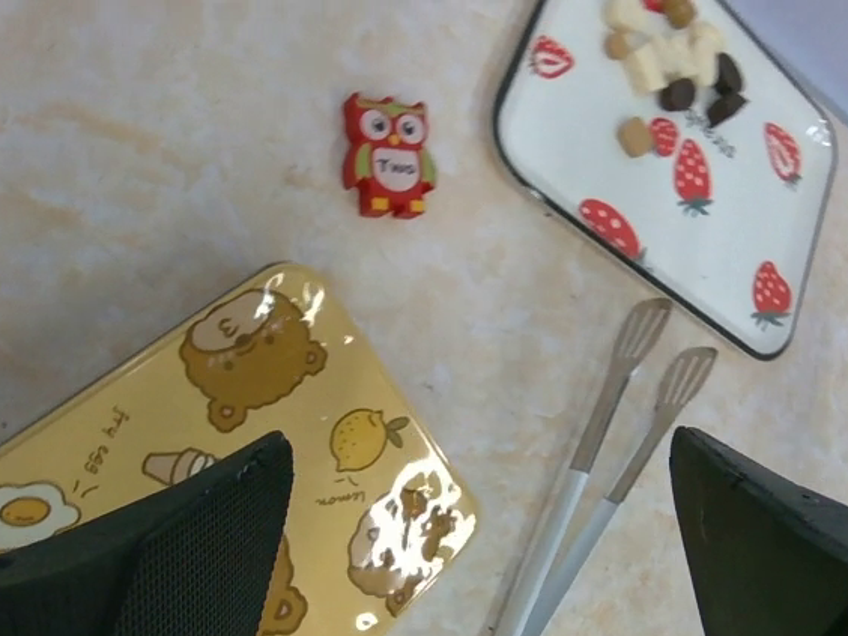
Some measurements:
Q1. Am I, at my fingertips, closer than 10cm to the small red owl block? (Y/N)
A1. N

